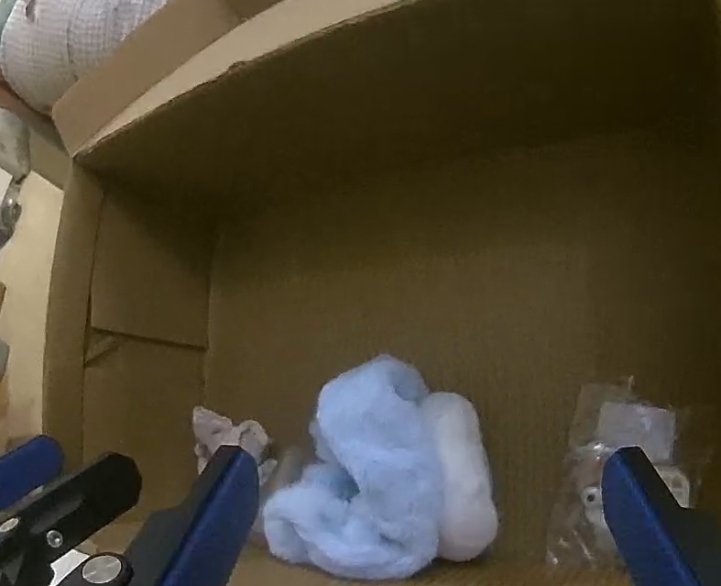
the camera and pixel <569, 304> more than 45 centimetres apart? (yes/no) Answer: No.
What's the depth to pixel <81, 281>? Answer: 9.9 inches.
